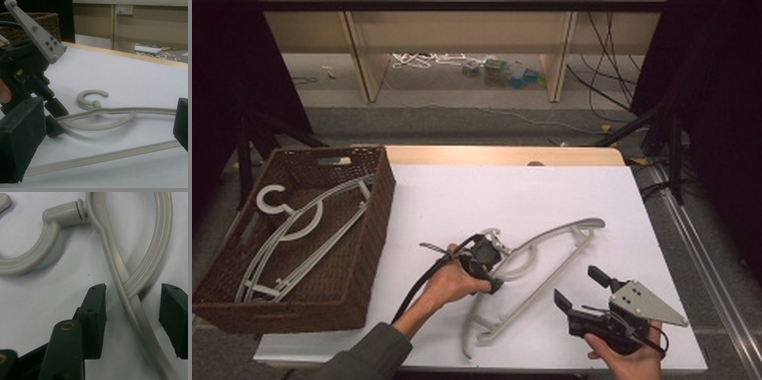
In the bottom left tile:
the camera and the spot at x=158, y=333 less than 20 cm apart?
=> yes
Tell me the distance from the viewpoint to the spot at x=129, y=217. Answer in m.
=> It's 0.120 m away.
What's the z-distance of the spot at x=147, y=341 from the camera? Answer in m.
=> I'd say 0.096 m.
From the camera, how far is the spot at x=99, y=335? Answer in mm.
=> 71 mm, roughly.
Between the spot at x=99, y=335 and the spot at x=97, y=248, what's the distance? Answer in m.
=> ~0.067 m
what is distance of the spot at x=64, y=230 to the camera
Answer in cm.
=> The camera is 12.5 cm from the spot at x=64, y=230.
